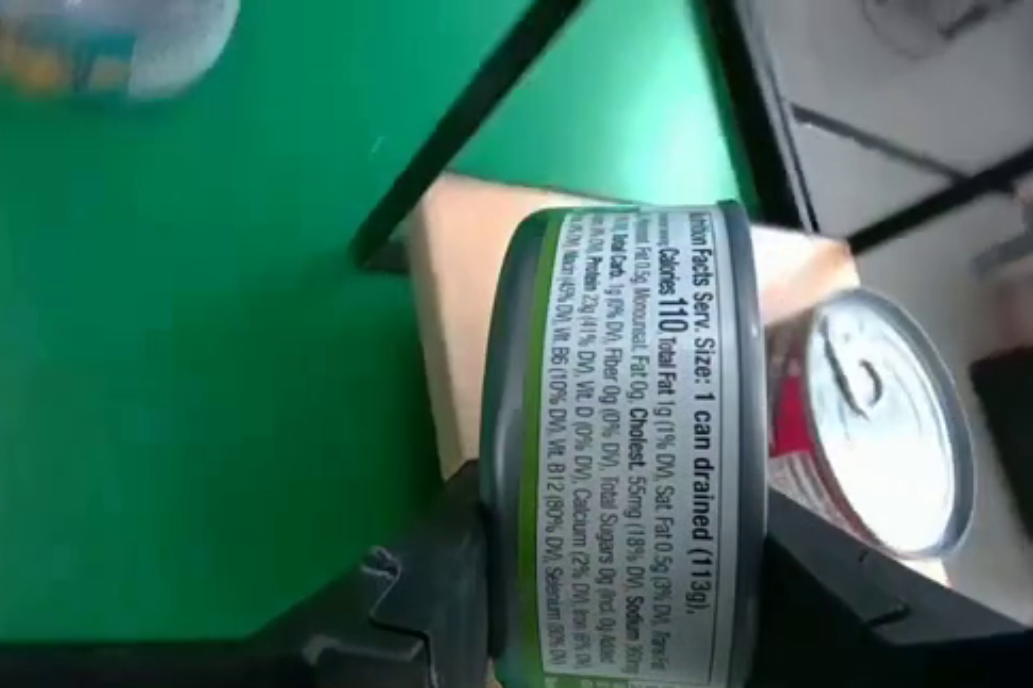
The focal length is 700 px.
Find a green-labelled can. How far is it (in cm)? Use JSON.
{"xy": [625, 461], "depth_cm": 8.2}
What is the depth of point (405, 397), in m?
0.208
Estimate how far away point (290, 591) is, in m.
0.175
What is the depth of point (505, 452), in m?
0.085
